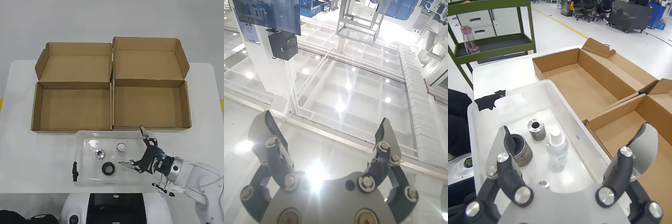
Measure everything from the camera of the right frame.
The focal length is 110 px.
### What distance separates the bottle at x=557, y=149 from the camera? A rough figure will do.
Estimated at 177mm.

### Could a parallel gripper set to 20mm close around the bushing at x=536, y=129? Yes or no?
No.

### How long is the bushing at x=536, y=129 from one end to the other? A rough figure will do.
60mm, roughly.

